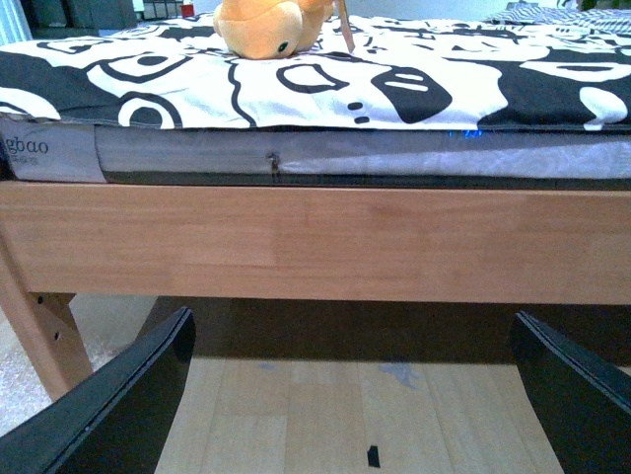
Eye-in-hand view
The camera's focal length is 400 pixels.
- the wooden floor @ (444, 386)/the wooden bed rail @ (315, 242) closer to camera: the wooden bed rail
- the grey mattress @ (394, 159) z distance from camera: 0.408 metres
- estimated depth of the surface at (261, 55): 0.472 metres
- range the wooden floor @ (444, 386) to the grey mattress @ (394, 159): 0.489 metres
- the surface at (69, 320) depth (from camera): 0.576 metres
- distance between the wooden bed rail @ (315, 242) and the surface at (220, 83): 0.197 metres
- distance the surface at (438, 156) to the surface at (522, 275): 0.192 metres
